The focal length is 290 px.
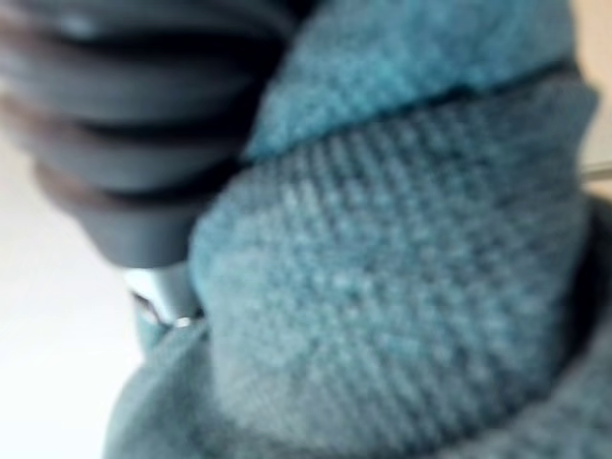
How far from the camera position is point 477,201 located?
34mm

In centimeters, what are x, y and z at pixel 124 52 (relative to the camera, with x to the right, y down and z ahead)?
(-2.4, -2.6, 4.0)

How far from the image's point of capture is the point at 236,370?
0.051 m

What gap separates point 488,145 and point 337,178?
1.8cm

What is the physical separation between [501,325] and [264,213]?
0.122 ft

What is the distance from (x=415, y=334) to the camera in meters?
0.041

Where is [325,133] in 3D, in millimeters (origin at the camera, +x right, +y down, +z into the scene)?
(4, -17, 46)

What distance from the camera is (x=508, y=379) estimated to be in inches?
1.26

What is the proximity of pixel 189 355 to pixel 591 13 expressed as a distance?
290 millimetres

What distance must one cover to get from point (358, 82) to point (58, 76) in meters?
0.040

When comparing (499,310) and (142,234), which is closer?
(499,310)

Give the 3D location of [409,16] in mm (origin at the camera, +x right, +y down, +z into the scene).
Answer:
(12, -25, 32)

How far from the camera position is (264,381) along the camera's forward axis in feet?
0.153

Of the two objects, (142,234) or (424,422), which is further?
(142,234)

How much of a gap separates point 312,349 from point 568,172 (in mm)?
43

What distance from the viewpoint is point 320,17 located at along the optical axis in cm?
3.6

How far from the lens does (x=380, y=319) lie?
4.2 centimetres

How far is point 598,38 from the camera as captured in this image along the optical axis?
0.562ft

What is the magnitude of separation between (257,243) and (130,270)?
0.055 m

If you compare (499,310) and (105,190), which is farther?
(105,190)

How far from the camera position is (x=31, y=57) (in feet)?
0.114
